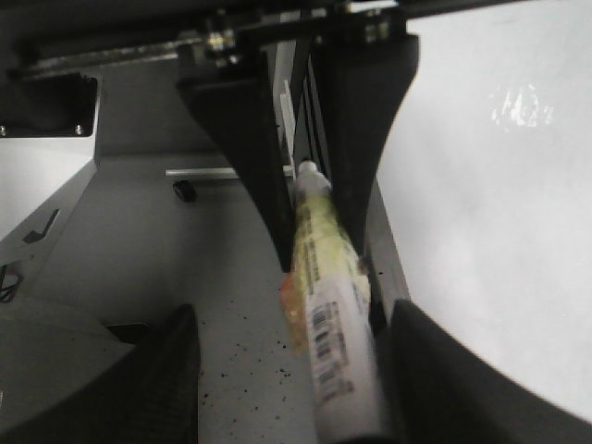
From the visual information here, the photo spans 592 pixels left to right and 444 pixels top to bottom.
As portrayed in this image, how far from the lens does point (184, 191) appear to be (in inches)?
50.77

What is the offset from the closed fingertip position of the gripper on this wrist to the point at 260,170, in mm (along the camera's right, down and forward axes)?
(-11, -43, 7)

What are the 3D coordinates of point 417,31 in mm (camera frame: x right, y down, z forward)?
(92, -141, 356)

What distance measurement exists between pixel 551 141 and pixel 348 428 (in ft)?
0.788

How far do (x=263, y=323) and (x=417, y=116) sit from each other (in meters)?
0.896

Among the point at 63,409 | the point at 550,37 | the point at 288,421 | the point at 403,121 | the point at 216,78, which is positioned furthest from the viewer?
the point at 288,421

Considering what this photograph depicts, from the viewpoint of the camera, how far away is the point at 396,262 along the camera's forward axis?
0.313 metres

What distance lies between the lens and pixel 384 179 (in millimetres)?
340

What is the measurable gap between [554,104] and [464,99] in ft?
0.189

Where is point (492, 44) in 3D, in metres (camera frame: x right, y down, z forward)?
(0.129, -0.112, 0.306)

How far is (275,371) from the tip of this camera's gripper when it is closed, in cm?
102.4

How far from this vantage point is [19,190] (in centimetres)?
45.1

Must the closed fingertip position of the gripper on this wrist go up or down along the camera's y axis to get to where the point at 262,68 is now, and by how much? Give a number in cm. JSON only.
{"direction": "up", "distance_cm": 6.6}

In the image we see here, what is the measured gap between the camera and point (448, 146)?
0.309m

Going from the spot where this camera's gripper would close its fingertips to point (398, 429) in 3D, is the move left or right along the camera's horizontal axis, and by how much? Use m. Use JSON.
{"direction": "right", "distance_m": 0.018}

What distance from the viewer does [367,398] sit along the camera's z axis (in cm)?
8.7

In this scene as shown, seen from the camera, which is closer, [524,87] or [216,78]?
[216,78]

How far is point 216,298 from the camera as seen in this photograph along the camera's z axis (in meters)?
1.163

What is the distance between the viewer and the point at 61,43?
0.114 meters

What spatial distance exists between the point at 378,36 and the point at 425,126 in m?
0.234

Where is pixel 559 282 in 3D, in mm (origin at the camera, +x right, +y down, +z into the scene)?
(137, 37, 242)

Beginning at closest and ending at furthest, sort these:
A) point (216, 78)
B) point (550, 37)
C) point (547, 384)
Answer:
point (216, 78), point (547, 384), point (550, 37)

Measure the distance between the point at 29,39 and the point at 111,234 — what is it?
121.4cm

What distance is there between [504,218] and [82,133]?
39.9cm

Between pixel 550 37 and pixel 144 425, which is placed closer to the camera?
pixel 144 425

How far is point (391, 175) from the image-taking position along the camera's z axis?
0.337 m

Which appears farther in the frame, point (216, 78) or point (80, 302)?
point (80, 302)
